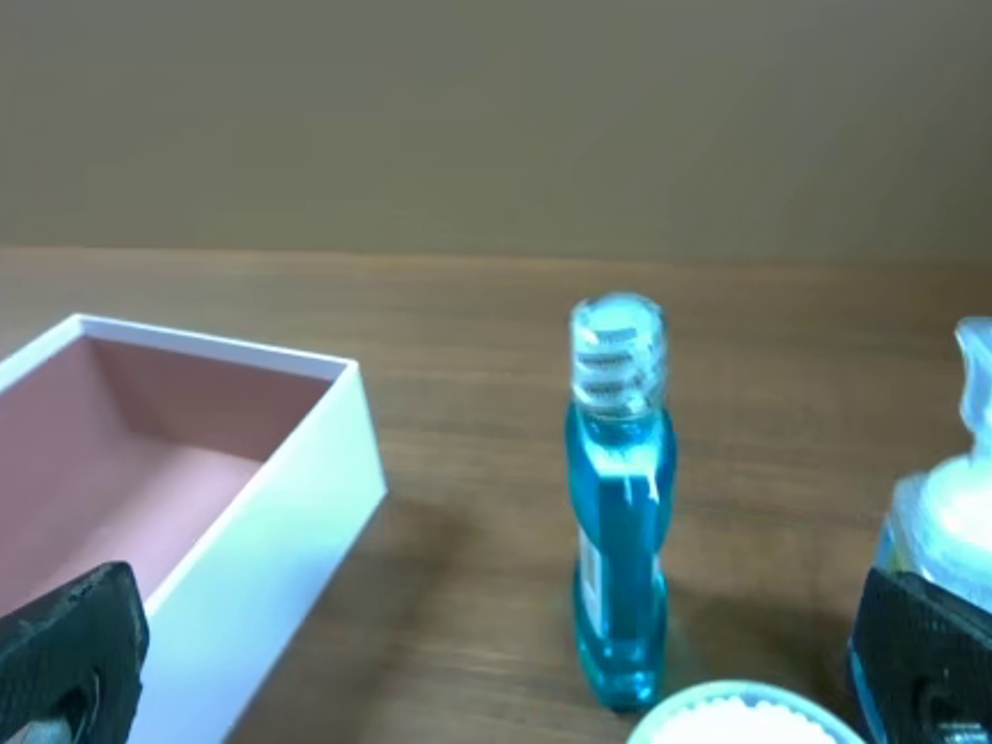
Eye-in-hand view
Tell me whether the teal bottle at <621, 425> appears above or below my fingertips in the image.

above

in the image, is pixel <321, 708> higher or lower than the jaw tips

lower

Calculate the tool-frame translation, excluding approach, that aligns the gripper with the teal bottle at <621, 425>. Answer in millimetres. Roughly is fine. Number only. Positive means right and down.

[33, 61]

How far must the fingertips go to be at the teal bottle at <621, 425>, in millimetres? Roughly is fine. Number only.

157

